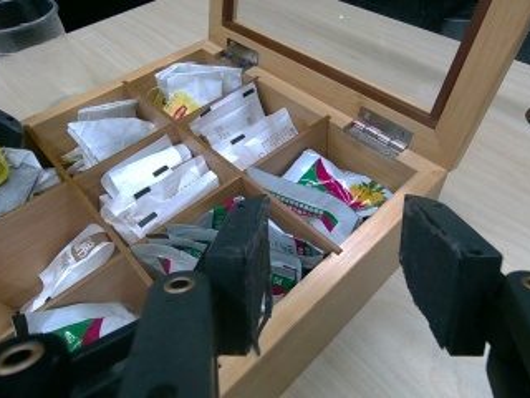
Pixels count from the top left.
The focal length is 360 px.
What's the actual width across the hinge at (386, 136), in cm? It's about 2.0 cm across.
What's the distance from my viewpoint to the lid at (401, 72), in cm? Estimated at 22.3 cm.
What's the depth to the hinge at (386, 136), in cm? Roughly 21.5 cm from the viewpoint.
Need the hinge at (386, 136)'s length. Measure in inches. close to 1.4 in
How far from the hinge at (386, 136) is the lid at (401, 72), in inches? About 1.7 in apart.
